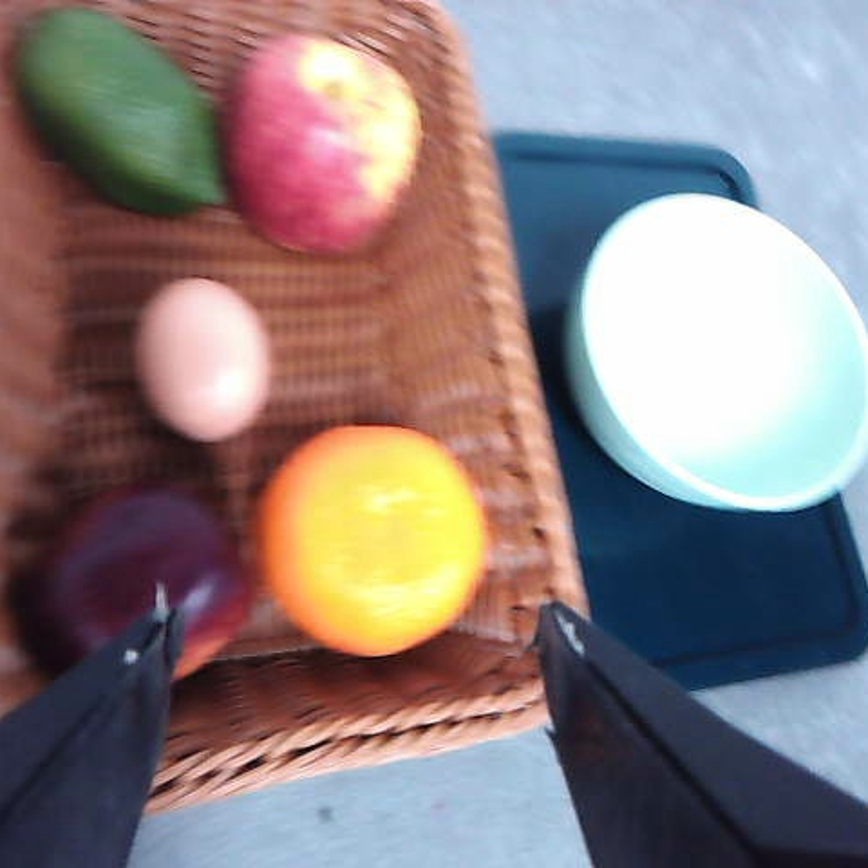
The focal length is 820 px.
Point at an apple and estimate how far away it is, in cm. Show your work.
Location: (320, 116)
Endpoints: (293, 248), (343, 46)
Size in pixels = sqrt((343 - 293)^2 + (248 - 46)^2) = 208 px
Real size: about 7.5 cm
Depth = focal length * real size / size in pixels = 820 * 7.5 / 208 = 29.6 cm
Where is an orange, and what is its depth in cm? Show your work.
Location: (373, 534)
Endpoints: (372, 425), (372, 655)
Size in pixels = 655 - 425 = 230 px
Real size: about 7.5 cm
Depth = focal length * real size / size in pixels = 820 * 7.5 / 230 = 26.7 cm
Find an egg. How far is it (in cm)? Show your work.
Location: (201, 342)
Endpoints: (203, 279), (203, 440)
Size in pixels = 440 - 279 = 161 px
Real size: about 5.8 cm
Depth = focal length * real size / size in pixels = 820 * 5.8 / 161 = 29.5 cm
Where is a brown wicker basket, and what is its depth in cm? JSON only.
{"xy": [405, 333], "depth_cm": 33.9}
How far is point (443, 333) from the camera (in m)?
0.323
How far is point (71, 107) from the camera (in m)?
0.288
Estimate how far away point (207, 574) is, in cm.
24.1
